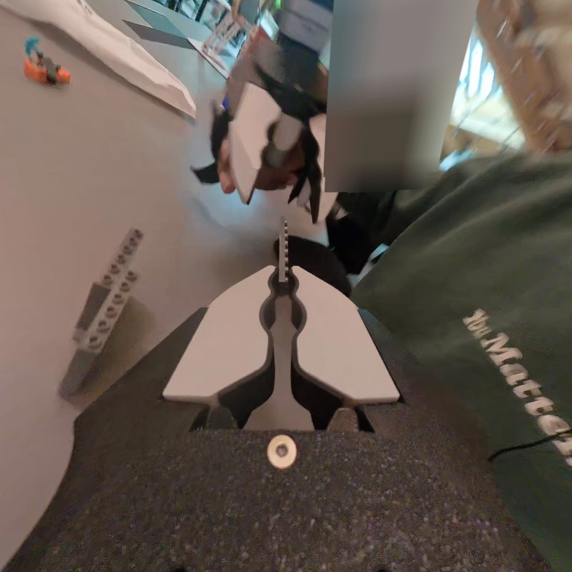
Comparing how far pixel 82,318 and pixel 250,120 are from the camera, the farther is pixel 250,120.
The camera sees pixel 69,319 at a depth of 15.3 cm.
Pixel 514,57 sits 366.0 cm from the camera.
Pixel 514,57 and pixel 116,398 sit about 614.9 cm from each other.
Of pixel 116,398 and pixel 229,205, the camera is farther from pixel 229,205.
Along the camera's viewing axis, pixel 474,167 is 33.8 cm out.
